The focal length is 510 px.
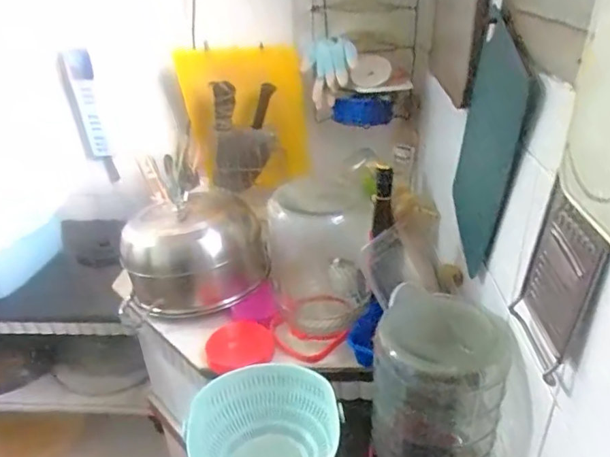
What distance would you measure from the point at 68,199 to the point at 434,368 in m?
1.229

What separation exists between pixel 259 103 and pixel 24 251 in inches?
24.38

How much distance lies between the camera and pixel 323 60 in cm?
117.6

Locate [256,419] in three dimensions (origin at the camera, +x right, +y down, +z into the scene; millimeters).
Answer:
(-81, 319, 841)

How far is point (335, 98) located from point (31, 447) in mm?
1356

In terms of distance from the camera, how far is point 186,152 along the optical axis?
118.9 cm

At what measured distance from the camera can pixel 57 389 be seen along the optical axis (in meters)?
1.390

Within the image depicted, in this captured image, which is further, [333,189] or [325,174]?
[325,174]

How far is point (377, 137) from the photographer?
1.299 metres

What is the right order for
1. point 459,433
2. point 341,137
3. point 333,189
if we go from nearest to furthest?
point 459,433
point 333,189
point 341,137

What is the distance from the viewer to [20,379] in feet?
4.518

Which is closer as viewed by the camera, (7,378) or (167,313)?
(167,313)

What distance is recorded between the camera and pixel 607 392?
23.43 inches

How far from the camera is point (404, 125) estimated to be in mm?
1287

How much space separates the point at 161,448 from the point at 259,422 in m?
0.836

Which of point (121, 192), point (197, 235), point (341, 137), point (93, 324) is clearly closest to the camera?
point (197, 235)

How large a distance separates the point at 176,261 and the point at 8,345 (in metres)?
0.719

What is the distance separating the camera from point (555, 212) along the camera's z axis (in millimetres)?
502

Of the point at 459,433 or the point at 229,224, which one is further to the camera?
the point at 229,224

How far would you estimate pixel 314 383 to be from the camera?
0.828m

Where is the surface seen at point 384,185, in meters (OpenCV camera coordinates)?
(0.135, -0.072, 0.870)

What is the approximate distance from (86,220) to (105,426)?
2.049ft

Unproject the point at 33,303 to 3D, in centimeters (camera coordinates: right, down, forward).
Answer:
(-61.3, 17.1, 116.7)
